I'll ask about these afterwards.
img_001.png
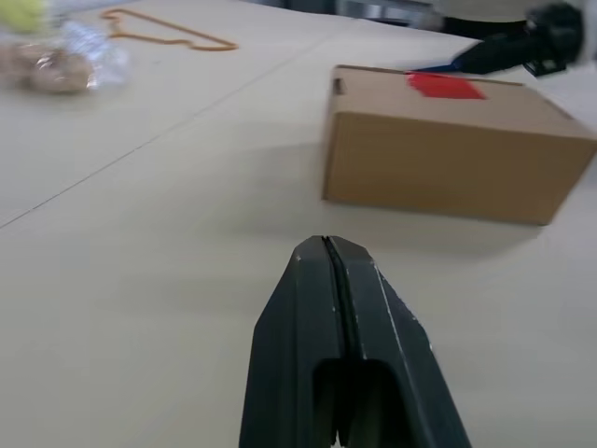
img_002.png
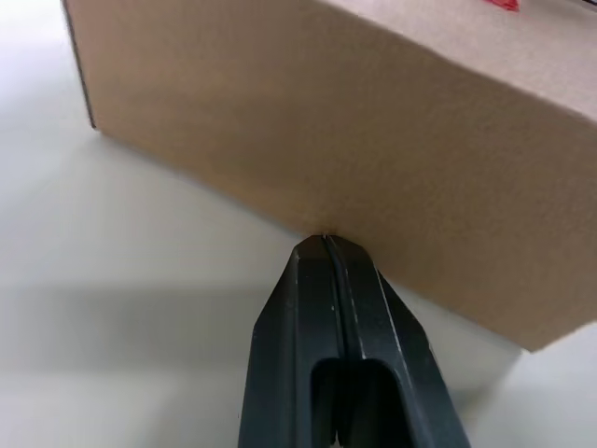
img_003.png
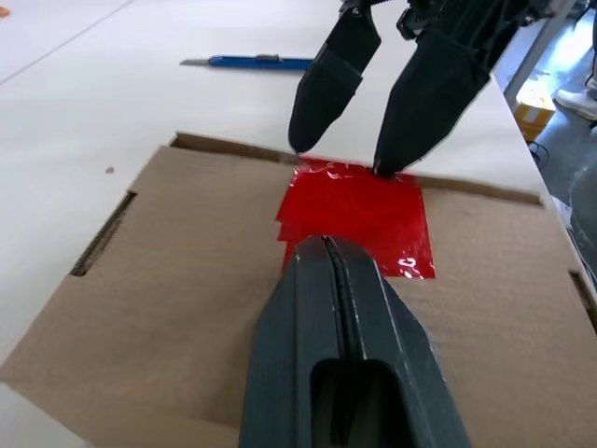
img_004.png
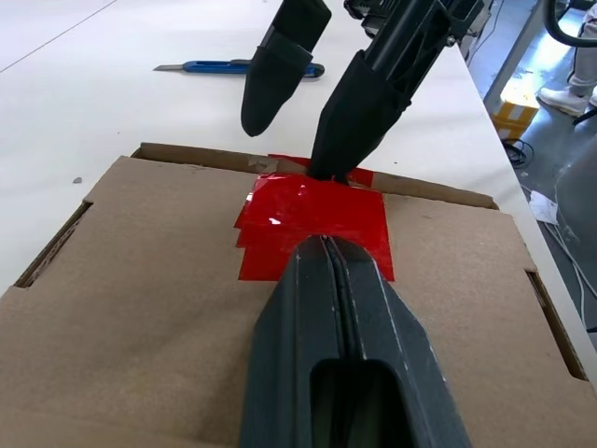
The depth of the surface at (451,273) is 111 millimeters.
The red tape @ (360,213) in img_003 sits 122 millimeters from the camera.
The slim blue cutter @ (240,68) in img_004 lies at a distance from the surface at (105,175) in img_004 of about 236 millimeters.
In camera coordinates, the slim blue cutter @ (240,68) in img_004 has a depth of 328 millimeters.
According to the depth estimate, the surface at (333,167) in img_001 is 232 millimeters from the camera.
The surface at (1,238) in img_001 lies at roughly 207 millimeters from the camera.
